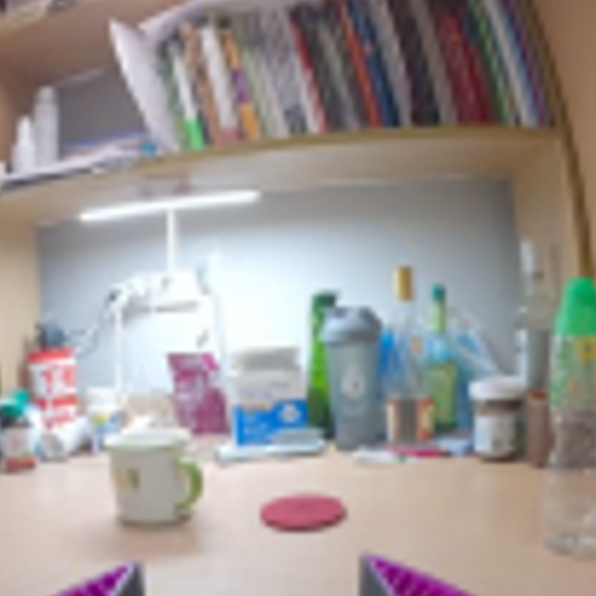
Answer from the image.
1. How much is the distance from the small red coaster at (303,512) to the wooden shelf at (251,164)?
(A) 718 mm (B) 1025 mm (C) 503 mm
(C)
2. hey which is further back, point (245,593) or the small red coaster at (303,512)
(A) point (245,593) (B) the small red coaster at (303,512)
(B)
3. Point (245,419) is less than 1000 mm from camera, true?
(A) No (B) Yes
(B)
4. how far away is the wooden shelf at (251,164) from the camera in this shot
(A) 1519 mm (B) 373 mm (C) 753 mm (D) 185 mm
(C)
5. Which has more distance from the camera: the white mug at (159,477) or the lit strip lamp at (170,211)?
(A) the white mug (B) the lit strip lamp
(B)
